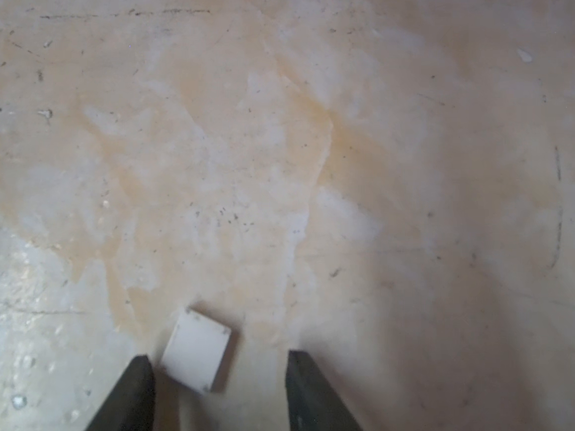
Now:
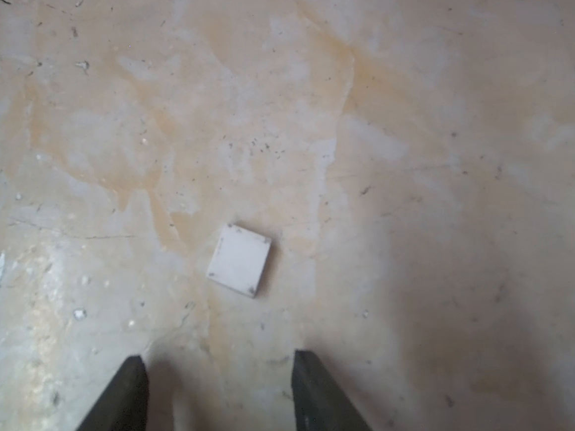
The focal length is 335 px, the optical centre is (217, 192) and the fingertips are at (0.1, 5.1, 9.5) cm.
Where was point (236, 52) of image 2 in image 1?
[210, 110]
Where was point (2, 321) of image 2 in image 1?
out of view
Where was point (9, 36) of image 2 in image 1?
out of view
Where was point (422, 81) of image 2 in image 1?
[401, 153]
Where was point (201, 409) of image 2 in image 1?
out of view
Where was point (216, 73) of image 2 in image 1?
[187, 132]
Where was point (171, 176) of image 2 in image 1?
[131, 245]
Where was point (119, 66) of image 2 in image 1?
[84, 117]
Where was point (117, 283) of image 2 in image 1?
[62, 367]
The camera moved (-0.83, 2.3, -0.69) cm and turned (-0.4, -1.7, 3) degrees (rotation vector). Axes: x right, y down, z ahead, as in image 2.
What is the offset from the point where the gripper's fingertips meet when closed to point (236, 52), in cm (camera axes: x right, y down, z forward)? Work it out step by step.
Match in image 1: (210, 110)
Lens distortion: small, but non-square pixels can throw off triangulation
Depth ≈ 13.9 cm
Right of the camera ≈ 0.8 cm
Down from the camera ≈ -5.4 cm
From the fingertips = (right, down, depth) - fingertips = (0.8, -5.4, 13.9) - (0.1, 5.1, 9.5) = (0.7, -10.5, 4.4) cm
Would the fingertips close on that exact spot? no
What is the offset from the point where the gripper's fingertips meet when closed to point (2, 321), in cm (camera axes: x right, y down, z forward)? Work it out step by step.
Match in image 1: out of view, so can't triangulate
Depth ≈ 10.6 cm
Right of the camera ≈ -6.8 cm
Down from the camera ≈ 3.8 cm
From the fingertips = (right, down, depth) - fingertips = (-6.8, 3.8, 10.6) - (0.1, 5.1, 9.5) = (-6.9, -1.3, 1.1) cm
Would the fingertips close on that exact spot? no
